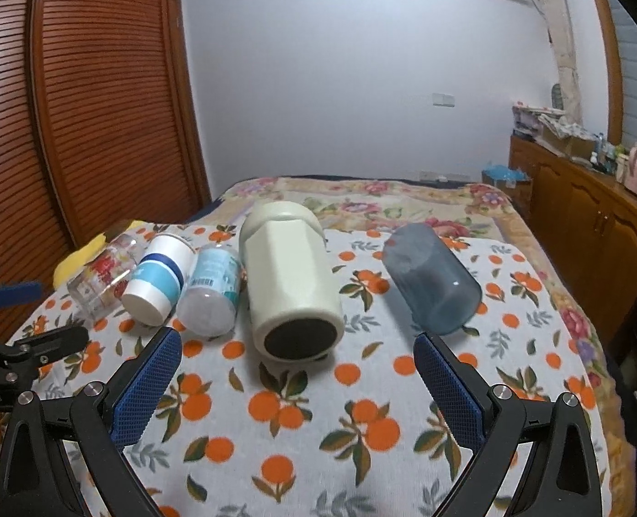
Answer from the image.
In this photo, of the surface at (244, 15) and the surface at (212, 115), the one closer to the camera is the surface at (244, 15).
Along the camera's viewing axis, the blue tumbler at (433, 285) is 0.22 m out.
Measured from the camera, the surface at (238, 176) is 2.30 m away.
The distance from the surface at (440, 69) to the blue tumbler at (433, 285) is 2.08 m.
